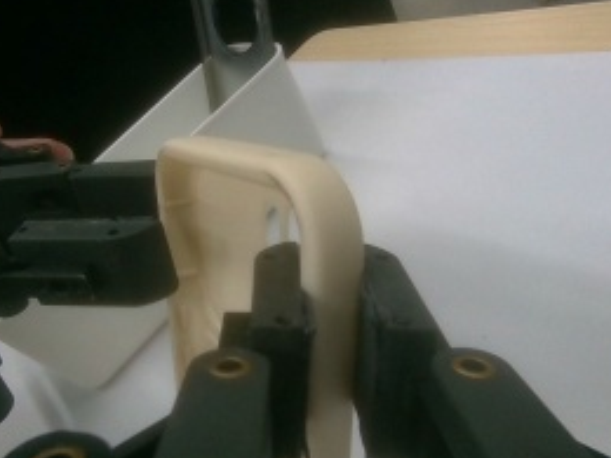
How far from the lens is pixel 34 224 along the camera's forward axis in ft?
0.441

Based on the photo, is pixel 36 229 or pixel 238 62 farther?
pixel 238 62

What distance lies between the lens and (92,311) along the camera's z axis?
322 millimetres

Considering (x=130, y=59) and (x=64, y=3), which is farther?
(x=130, y=59)

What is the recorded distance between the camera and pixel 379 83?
0.457 meters

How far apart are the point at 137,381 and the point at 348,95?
30.1cm

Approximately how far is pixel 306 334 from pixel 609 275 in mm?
220

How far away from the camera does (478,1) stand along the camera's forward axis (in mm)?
1986

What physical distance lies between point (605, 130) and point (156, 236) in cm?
28.4

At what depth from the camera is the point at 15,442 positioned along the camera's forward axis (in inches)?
13.68

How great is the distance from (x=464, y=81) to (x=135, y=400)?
334mm

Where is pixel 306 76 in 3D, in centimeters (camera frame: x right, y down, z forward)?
(0.0, -15.7, 53.3)

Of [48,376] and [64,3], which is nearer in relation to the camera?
[48,376]

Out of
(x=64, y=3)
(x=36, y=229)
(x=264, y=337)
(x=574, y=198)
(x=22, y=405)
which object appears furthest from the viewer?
(x=64, y=3)

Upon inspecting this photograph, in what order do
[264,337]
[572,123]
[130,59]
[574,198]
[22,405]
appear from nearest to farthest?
1. [264,337]
2. [574,198]
3. [572,123]
4. [22,405]
5. [130,59]

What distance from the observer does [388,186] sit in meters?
0.358

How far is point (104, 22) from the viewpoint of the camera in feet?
3.663

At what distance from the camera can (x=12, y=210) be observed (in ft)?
0.567

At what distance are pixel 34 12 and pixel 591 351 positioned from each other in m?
1.154

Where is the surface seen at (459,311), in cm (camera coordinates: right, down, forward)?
(7.9, 4.3, 26.7)

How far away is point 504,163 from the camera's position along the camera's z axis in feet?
1.066

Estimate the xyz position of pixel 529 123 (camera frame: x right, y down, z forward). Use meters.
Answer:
(0.143, -0.068, 0.339)

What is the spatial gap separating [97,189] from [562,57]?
33.7cm
